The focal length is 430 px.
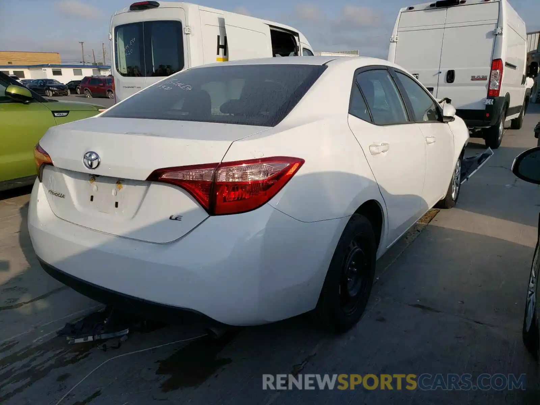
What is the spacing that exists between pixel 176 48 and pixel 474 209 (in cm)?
512

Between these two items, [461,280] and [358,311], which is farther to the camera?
[461,280]

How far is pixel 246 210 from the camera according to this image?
1.78 m

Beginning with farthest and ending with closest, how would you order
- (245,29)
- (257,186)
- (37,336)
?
1. (245,29)
2. (37,336)
3. (257,186)

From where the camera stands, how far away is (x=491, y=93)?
26.0 ft

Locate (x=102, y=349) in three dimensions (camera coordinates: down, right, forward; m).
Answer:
(0.83, -0.95, 2.42)

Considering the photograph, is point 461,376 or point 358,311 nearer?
point 461,376

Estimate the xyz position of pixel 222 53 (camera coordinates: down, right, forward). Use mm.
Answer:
(-2620, -830, 7520)

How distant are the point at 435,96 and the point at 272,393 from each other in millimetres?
7839

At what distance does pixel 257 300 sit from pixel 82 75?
222 ft

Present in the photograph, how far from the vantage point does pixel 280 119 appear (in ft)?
7.02

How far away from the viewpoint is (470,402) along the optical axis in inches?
80.6

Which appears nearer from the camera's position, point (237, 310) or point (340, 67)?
point (237, 310)

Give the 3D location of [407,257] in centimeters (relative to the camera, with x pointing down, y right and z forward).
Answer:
(47, 117, 363)

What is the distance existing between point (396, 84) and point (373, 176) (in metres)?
1.21

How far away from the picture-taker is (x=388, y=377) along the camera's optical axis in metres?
2.21

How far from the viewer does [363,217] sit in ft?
8.04

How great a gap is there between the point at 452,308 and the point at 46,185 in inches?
103

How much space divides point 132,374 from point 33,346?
0.68 m

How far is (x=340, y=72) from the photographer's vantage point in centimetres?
259

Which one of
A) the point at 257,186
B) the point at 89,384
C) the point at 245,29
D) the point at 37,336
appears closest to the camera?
the point at 257,186

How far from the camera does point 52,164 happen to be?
223 centimetres

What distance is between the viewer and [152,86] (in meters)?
3.04
